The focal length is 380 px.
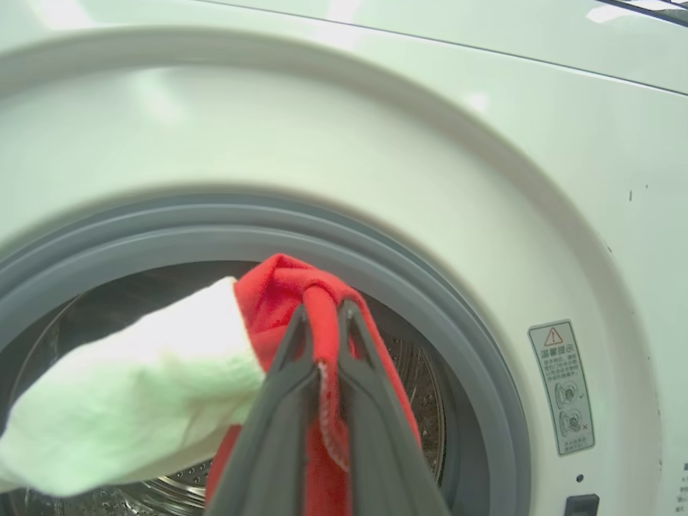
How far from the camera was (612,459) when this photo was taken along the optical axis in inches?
8.34

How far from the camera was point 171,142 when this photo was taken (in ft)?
0.551

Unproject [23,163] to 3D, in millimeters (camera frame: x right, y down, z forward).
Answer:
(-140, -42, 158)

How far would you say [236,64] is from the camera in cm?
17.4

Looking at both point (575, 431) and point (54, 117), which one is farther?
point (575, 431)

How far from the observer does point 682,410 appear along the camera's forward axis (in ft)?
0.674

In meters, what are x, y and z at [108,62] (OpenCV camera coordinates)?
(-0.102, -0.085, 0.162)

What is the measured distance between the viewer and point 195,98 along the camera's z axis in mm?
171

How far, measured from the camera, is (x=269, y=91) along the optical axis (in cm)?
17.6

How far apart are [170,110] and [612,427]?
0.281 meters

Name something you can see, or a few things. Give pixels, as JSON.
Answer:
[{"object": "clothes", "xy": [282, 286]}, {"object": "grey ring", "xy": [450, 306]}]

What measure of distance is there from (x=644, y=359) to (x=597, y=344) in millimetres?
27

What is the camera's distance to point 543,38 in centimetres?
19.3

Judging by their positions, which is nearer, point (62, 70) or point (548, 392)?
point (62, 70)

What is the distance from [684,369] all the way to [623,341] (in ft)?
0.127

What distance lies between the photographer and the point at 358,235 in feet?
0.606

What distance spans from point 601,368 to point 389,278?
12.9cm
